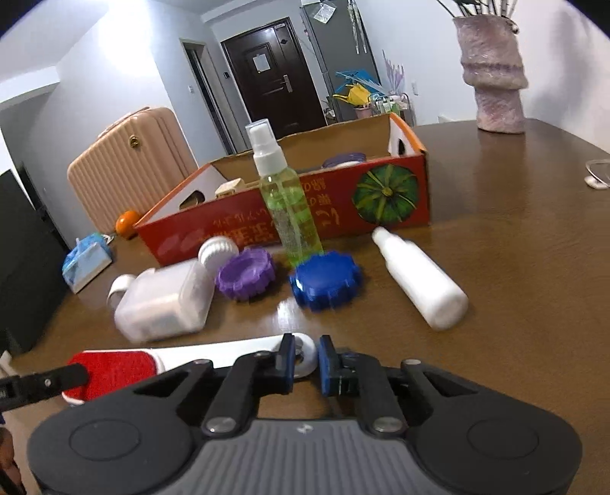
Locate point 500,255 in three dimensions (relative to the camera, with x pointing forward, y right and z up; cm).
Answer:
(18.8, 15.6, 1.4)

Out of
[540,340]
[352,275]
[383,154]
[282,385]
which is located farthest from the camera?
[383,154]

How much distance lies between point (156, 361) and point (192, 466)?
0.532ft

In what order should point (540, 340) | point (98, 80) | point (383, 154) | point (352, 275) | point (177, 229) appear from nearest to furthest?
point (540, 340) → point (352, 275) → point (177, 229) → point (383, 154) → point (98, 80)

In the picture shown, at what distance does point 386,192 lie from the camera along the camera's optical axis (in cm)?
22.9

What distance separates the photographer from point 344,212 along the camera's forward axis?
0.822ft

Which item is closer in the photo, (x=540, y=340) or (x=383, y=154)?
(x=540, y=340)

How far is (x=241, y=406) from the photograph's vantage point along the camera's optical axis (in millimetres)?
68

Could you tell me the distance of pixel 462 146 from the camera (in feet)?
1.260

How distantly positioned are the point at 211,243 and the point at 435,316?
0.206 m

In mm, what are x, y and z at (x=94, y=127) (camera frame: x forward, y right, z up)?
(2240, -2405, 1667)

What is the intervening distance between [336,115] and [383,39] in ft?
3.978

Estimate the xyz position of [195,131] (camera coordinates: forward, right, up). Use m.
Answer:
(2.647, -1.199, 1.544)

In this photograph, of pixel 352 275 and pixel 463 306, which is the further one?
pixel 352 275

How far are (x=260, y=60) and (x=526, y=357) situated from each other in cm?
502.1

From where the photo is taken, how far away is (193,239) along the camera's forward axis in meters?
0.299

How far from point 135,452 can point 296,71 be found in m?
4.947

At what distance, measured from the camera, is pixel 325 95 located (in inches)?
154.06

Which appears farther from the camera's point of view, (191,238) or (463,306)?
(191,238)

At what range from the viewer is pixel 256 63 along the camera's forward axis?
3639mm

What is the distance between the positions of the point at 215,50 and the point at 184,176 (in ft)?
14.446

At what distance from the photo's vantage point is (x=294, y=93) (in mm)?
3972

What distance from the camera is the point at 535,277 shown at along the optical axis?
15.9cm
